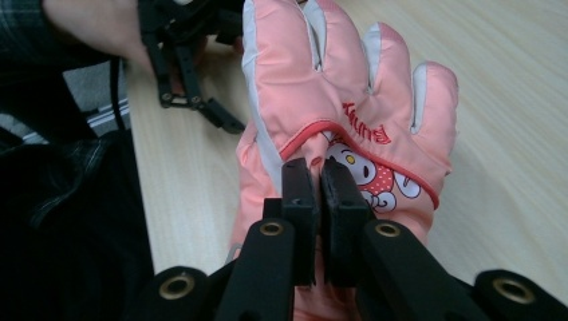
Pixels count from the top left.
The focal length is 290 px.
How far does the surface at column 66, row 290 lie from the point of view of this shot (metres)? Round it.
0.25 metres
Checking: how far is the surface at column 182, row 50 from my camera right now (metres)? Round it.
0.24 metres
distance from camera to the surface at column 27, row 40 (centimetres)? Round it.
25 centimetres
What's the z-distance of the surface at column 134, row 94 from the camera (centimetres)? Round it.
32 centimetres
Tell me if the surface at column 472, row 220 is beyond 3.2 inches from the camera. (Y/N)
Y
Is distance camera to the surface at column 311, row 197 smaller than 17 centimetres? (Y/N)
Y
